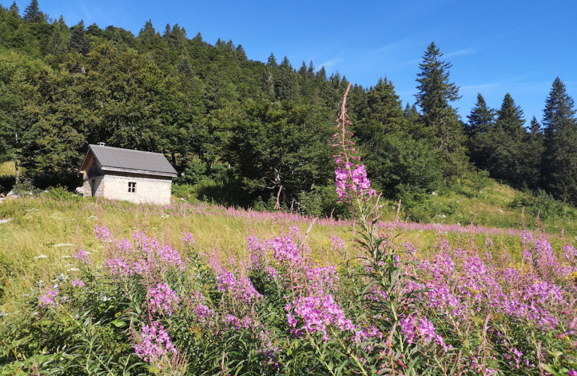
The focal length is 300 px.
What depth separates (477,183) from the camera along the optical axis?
35750 mm

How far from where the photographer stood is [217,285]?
3.73 meters

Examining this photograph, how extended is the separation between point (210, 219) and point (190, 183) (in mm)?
21507

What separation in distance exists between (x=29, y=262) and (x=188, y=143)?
29447 millimetres

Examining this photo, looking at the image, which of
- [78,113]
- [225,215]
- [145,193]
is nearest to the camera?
[225,215]

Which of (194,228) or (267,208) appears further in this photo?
(267,208)

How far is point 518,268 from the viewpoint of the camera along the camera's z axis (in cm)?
567

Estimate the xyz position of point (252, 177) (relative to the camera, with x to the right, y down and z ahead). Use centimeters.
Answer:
(-300, -83, 2456)

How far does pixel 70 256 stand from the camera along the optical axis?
21.6 feet

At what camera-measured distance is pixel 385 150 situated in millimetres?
30719

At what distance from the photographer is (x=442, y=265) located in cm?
332

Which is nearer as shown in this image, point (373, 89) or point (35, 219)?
point (35, 219)

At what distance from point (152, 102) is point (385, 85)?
105ft

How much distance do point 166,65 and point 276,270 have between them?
70857 millimetres

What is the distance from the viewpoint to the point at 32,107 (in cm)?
2842

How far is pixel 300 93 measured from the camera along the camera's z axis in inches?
3044

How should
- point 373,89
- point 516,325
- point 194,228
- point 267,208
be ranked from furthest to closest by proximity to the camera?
point 373,89 → point 267,208 → point 194,228 → point 516,325

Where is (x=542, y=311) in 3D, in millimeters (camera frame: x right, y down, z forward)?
(2393, 1163, 2811)

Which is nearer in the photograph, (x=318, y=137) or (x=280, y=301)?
(x=280, y=301)

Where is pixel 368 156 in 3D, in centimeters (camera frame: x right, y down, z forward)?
(827, -330, 3089)

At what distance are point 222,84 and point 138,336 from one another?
180 ft

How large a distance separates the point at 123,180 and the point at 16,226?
54.4 ft

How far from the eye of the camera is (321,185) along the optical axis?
2303 cm
